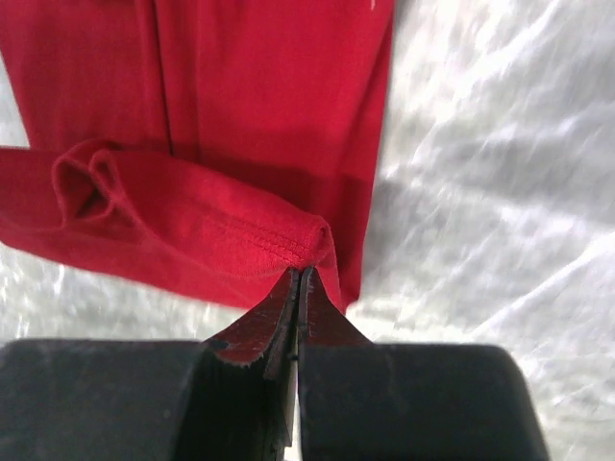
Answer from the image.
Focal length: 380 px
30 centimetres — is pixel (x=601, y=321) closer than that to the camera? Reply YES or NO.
YES
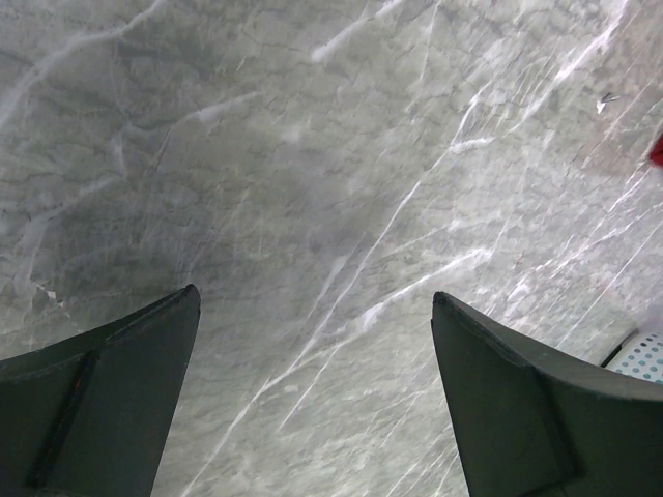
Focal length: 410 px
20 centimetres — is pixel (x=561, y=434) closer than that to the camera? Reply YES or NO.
YES
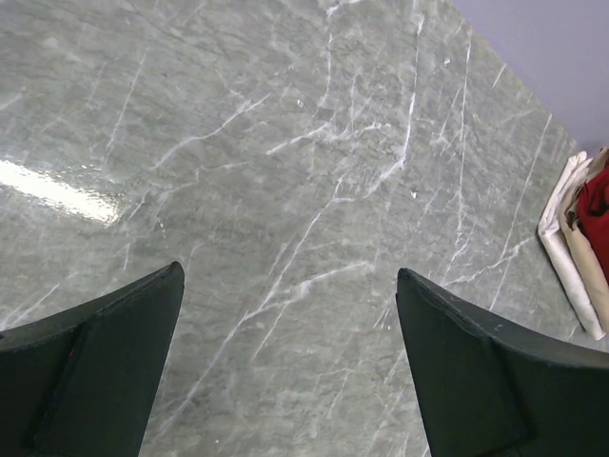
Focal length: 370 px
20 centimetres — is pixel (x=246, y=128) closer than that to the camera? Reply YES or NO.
NO
